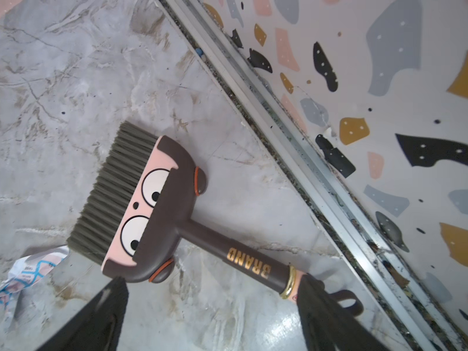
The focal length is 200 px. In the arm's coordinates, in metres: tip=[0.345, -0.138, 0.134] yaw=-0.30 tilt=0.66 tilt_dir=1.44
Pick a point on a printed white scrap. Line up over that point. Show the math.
Printed white scrap: at (27, 274)
Spot straight below the gripper: (223, 249)
Offset right in the picture ~ -0.226 m
Offset up in the picture ~ -0.029 m
Picture right, in the arm's axes = (cos(yaw), sin(yaw)) = (cos(-0.30), sin(-0.30)) = (0.955, -0.296)
Picture up, in the arm's axes = (-sin(yaw), cos(yaw)) = (0.296, 0.955)
Move = offset right * picture right + offset up * picture up = -0.226 * (0.955, -0.296) + (-0.029) * (0.296, 0.955) = (-0.224, 0.039) m
New position = tip + move = (0.345, -0.138) + (-0.224, 0.039) = (0.121, -0.099) m
Distance to move = sqrt((-0.224)**2 + 0.039**2) = 0.227 m
Lined up to begin with (within 0.02 m)? 0.227 >= 0.02, so no
